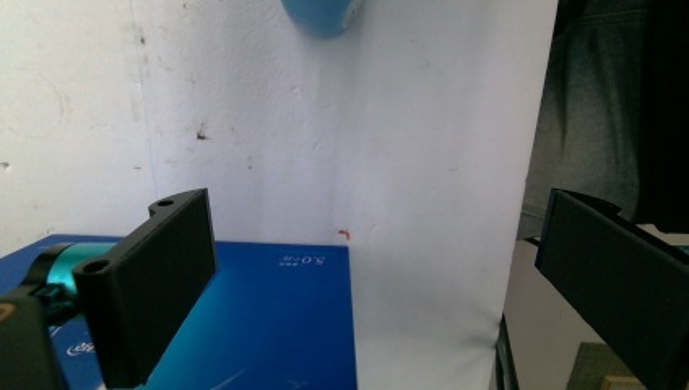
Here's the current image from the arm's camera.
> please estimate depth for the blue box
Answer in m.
0.203
